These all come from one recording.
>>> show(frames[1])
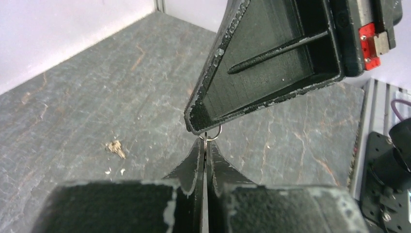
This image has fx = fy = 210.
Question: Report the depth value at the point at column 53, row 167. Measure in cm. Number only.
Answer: 36

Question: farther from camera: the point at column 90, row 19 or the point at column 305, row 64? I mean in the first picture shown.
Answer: point at column 90, row 19

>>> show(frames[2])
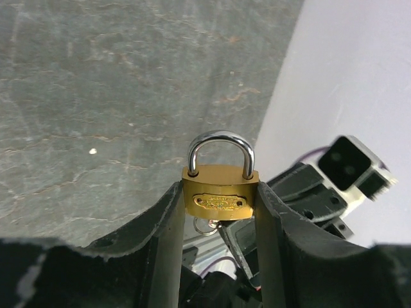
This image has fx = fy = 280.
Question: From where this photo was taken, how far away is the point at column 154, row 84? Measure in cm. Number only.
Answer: 34

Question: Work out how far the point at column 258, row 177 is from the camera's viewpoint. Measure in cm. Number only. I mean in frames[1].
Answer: 38

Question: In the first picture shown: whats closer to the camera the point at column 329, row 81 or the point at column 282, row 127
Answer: point at column 329, row 81

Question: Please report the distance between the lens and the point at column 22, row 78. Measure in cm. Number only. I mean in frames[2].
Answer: 22

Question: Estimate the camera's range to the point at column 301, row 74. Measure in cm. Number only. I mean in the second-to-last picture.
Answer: 11

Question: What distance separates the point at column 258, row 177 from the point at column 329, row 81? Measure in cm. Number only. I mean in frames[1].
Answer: 30

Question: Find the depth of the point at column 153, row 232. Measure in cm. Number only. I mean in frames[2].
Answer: 8

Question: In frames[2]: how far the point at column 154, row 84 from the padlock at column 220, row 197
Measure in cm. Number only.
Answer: 25

